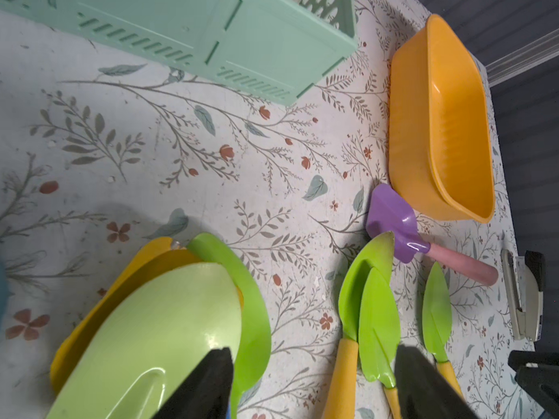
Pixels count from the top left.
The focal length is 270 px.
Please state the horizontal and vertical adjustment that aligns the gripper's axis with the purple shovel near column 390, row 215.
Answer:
right: 9.3 cm and down: 6.2 cm
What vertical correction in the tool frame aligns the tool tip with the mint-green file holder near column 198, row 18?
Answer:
up: 10.7 cm
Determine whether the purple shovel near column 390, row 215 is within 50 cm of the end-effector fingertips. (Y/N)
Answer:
Y
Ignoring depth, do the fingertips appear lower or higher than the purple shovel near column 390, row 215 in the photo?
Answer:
lower
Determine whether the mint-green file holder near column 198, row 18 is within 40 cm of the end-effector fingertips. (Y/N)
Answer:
Y
